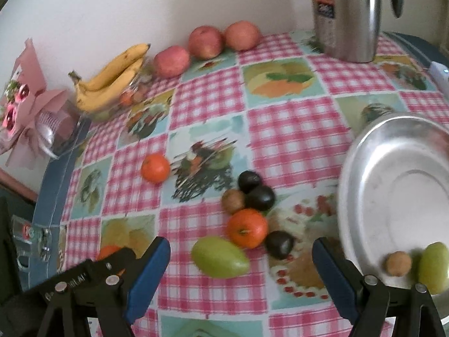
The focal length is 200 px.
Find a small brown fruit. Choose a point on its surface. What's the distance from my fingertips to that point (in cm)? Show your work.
Where the fingertips would meet: pixel (241, 240), depth ≈ 12.9 cm
Small brown fruit: pixel (232, 202), depth ≈ 18.7 cm
Ahead = object depth − fingertip depth = 18.7 − 12.9 = 5.8 cm
Right of the fingertips ≈ -0.8 cm
Down from the fingertips ≈ -2.1 cm
Total distance = √(ahead² + right² + down²) = √(5.8² + (-0.8)² + (-2.1)²) = 6.2 cm
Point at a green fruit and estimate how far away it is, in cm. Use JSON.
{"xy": [218, 259], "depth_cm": 15.8}
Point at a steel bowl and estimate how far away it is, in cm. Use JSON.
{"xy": [394, 210], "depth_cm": 15.8}
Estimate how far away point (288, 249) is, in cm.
16.3
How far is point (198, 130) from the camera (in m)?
0.267
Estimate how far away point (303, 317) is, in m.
0.145
